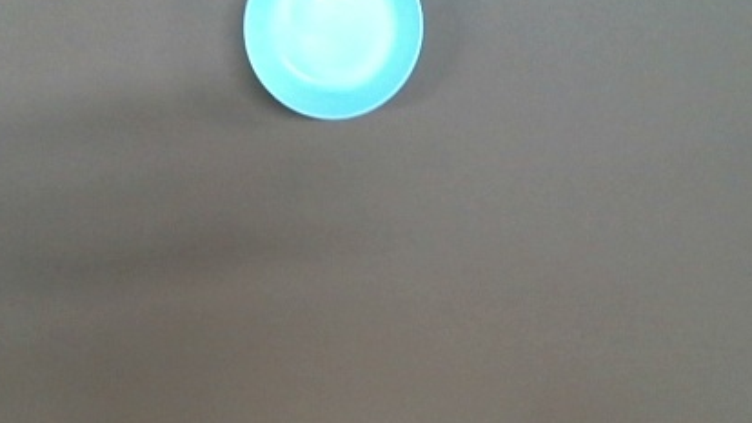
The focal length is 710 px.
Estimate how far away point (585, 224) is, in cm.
55.2
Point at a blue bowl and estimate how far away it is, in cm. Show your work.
Position in the image: (335, 28)
Edges: (244, 26), (422, 26)
Apparent span = 422 − 244 = 178 px
Real span ≈ 12.3 cm
Depth = focal length × real span ÷ apparent span = 710 × 12.3 ÷ 178 = 49.1 cm
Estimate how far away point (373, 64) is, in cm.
50.7
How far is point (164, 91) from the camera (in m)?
0.528
